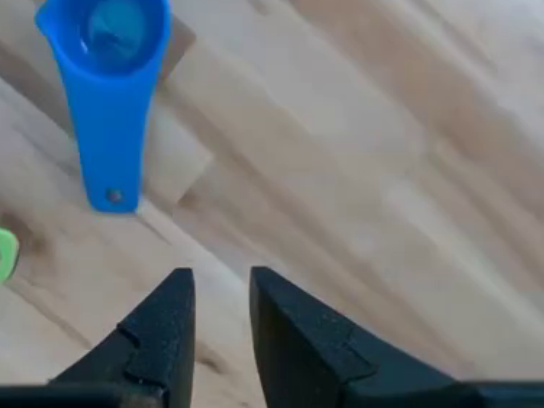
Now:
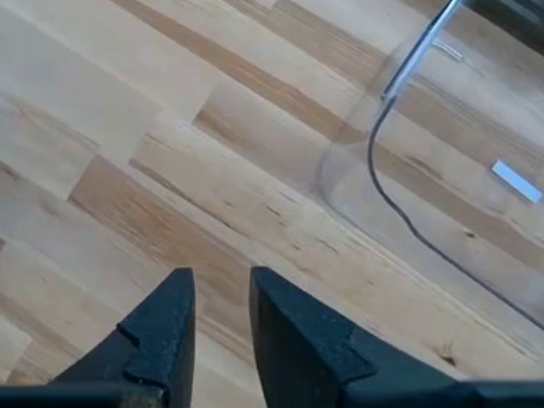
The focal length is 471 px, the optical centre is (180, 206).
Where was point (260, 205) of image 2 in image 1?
[522, 35]
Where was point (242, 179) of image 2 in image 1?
out of view
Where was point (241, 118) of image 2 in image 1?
out of view
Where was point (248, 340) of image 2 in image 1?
[468, 201]
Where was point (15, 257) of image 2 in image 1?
[207, 58]
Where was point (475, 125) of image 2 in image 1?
out of view
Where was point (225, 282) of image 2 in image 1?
[456, 126]
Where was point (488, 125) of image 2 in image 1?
out of view
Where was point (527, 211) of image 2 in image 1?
out of view
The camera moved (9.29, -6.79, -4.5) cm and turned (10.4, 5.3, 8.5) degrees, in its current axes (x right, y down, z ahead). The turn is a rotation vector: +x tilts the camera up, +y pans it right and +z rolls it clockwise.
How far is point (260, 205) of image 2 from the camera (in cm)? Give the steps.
In image 1: (522, 35)
Lens distortion: small
Corrected for the turn = (522, 35) rotated by (-10.4, -5.3, -8.5) degrees = (425, 93)
Disparity in x = 425 − 260 = 165 px
Pixels from centre = 425 − 180 = 245 px
Depth = (focal length × move right − pixels from centre × move ahead) ÷ disparity = (471 × 9.29 − 245 × (-4.5)) ÷ 165 = (4375.59 − (-1102.5)) ÷ 165 = 5478.09 ÷ 165 = 33.2 cm
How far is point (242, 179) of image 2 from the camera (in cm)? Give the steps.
In image 1: out of view, so can't triangulate
Depth by eye ≈ 32.8 cm
